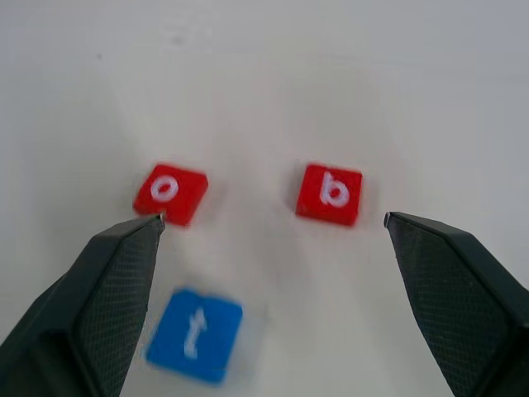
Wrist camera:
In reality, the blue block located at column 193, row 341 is 2.9 centimeters wide.
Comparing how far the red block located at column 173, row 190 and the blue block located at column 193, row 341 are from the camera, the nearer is the blue block.
